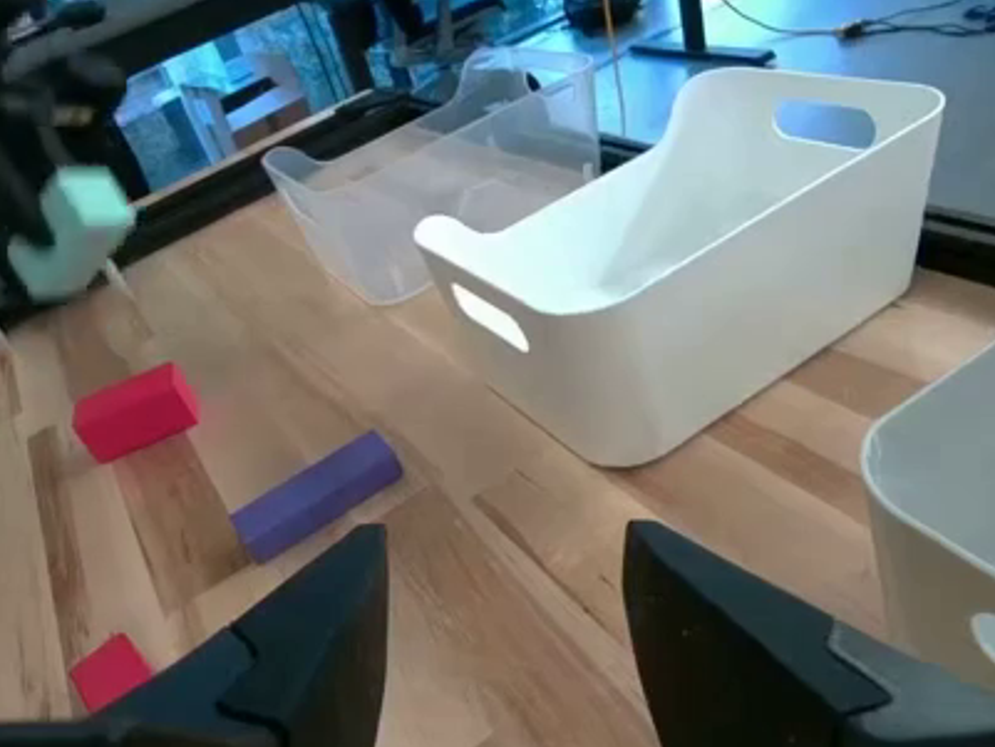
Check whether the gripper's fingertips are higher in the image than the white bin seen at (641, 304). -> no
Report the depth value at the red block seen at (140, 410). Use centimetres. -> 44
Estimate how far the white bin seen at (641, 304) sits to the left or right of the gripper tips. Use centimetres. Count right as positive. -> 6
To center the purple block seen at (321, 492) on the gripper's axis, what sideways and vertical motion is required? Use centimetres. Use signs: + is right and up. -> [-6, -10]
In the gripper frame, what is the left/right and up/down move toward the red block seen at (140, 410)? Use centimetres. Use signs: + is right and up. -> [-18, -10]
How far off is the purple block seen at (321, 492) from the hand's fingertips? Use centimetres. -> 25
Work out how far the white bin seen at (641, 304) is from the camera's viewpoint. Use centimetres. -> 27
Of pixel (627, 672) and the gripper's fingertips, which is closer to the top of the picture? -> the gripper's fingertips
